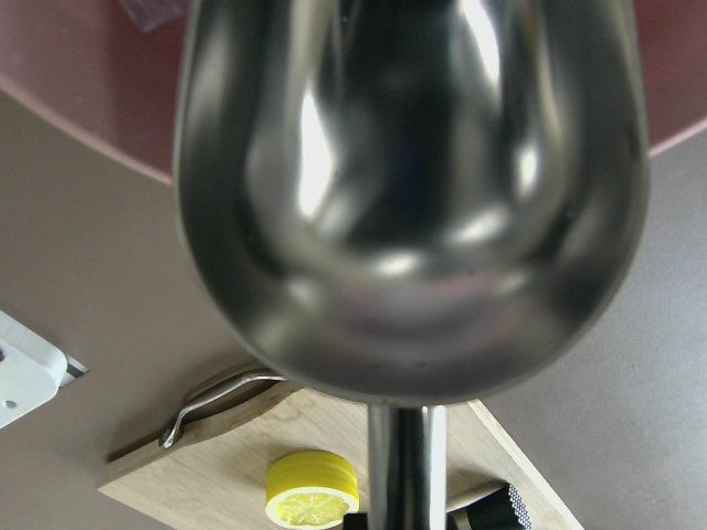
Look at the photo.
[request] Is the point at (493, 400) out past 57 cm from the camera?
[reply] No
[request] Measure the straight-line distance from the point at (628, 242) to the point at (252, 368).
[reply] Just about 22 cm.
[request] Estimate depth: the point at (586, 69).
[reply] Roughly 10 cm.
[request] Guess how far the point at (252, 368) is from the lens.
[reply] Looks like 29 cm.
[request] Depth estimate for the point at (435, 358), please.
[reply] I'd say 10 cm.
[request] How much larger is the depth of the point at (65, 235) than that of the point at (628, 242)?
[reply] Just about 11 cm.
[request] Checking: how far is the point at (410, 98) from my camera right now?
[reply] Close to 9 cm.
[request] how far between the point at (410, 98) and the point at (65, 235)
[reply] Approximately 20 cm.
